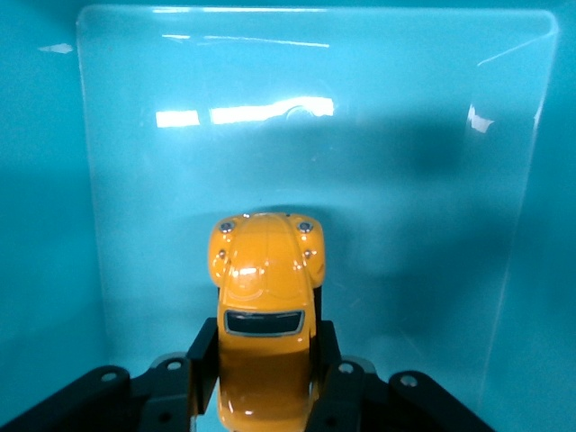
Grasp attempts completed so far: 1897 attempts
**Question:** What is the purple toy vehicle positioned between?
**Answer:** The toy vehicle is yellow-orange, not purple; it is between black gripper fingers.

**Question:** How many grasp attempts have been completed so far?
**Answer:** A total of 1897 grasp attempts have been completed so far.

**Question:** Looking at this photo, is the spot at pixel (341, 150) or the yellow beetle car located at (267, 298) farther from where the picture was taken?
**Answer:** The spot at pixel (341, 150).

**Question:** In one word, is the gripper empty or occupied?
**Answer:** Occupied

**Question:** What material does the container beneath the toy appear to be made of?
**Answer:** The container appears to be made of smooth, glossy plastic.

